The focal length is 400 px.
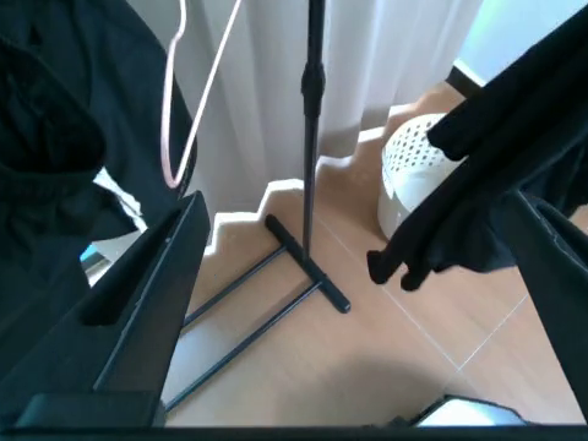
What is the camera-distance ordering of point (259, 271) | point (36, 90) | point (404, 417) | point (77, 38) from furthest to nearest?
point (259, 271) → point (404, 417) → point (77, 38) → point (36, 90)

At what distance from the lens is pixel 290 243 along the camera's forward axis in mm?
1344

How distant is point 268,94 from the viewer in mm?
1024

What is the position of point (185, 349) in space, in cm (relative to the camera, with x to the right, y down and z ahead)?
(-31.7, 38.5, 123.1)

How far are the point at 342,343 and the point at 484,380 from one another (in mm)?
439

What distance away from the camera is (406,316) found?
4.110 feet

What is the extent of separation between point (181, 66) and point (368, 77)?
59.9 cm

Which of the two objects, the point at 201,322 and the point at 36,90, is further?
the point at 201,322

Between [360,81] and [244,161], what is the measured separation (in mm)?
407

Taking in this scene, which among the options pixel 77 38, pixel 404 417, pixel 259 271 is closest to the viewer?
pixel 77 38

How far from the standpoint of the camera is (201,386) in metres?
1.19

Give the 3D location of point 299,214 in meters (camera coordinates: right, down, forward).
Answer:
(0.026, -0.021, 1.426)

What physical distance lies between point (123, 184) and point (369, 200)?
1026 millimetres

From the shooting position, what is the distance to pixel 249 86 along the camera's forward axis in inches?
38.01

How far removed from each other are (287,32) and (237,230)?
723mm

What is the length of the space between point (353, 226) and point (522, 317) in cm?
62.7

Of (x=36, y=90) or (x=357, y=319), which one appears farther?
(x=357, y=319)

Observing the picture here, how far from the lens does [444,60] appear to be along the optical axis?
150.1cm

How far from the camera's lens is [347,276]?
1320mm

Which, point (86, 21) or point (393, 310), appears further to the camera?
point (393, 310)

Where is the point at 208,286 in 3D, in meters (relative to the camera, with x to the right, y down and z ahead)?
(-0.266, 0.209, 1.316)

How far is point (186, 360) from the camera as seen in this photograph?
1219mm

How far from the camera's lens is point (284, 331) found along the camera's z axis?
4.096 ft
